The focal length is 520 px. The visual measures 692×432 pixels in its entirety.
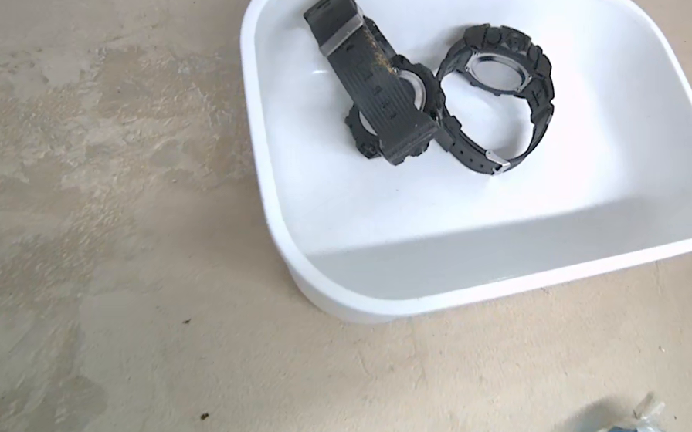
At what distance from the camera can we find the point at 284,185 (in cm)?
27.4

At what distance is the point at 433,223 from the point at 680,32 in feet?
0.957

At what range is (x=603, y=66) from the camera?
1.040 ft

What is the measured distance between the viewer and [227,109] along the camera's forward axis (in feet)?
0.951

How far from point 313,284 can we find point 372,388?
7.7cm

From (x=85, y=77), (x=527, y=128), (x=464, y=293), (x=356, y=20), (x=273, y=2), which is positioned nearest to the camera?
(x=464, y=293)

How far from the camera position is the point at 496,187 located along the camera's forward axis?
29.1 centimetres

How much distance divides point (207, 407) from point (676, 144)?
0.923ft

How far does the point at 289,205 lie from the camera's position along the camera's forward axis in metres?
0.270

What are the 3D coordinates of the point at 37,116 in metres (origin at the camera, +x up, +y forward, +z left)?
(0.043, 0.276, 0.134)

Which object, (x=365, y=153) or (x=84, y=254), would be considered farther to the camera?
(x=365, y=153)

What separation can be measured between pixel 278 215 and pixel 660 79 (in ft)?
0.811

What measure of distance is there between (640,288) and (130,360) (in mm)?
263

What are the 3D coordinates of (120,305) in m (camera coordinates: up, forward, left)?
(-0.035, 0.248, 0.089)

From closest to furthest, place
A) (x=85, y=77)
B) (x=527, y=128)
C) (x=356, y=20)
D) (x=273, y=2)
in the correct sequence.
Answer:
(x=356, y=20), (x=273, y=2), (x=85, y=77), (x=527, y=128)

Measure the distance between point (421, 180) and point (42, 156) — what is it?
17.2 cm

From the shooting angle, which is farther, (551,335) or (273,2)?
(551,335)

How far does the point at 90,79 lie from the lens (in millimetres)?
287

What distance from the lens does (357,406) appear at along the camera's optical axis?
0.793ft

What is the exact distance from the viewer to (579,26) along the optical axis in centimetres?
29.9

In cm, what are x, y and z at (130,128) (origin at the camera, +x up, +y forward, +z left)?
(4.0, 27.9, 9.7)

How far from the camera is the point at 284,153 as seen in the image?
28.2 centimetres
